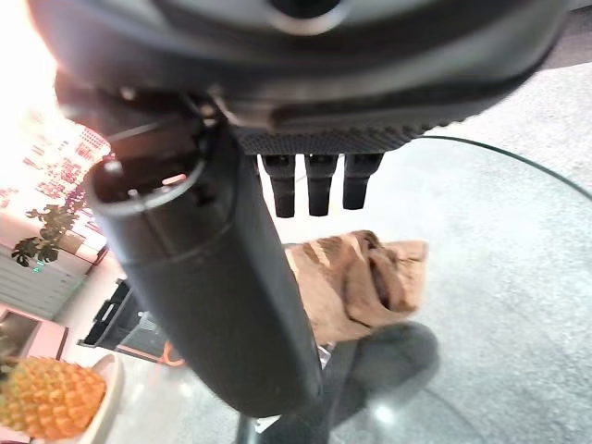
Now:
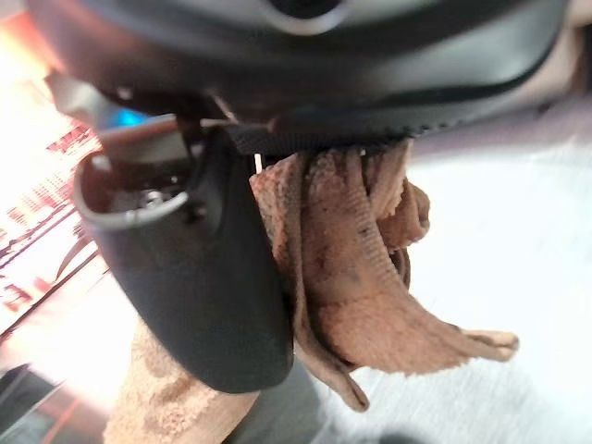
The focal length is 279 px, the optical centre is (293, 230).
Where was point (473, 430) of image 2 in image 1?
[467, 315]
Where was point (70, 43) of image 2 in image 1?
on the gripper
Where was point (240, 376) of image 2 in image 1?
on the gripper
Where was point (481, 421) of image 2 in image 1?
[475, 309]
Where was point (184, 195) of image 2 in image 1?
moved
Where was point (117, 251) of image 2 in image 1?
on the gripper
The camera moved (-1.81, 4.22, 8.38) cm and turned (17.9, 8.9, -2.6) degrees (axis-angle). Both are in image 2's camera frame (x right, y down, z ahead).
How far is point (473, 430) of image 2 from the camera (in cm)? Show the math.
Same point in image 1: (467, 315)
Lens distortion: small
Corrected for the turn = (467, 315) rotated by (-17.9, -8.9, 2.6) degrees = (427, 419)
Parallax in x = 427 − 473 = -46 px
Pixels from centre = 427 − 293 = 134 px
Depth = (focal length × move right − pixels from centre × move ahead) ÷ parallax = (279 × (-1.81) − 134 × 8.38) ÷ (-46) = (-504.99 − 1122.92) ÷ (-46) = -1627.91 ÷ (-46) = 35.4 cm
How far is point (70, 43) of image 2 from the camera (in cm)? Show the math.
Same point in image 1: it moves with the camera, so can't triangulate
Estimated depth ≈ 4.5 cm
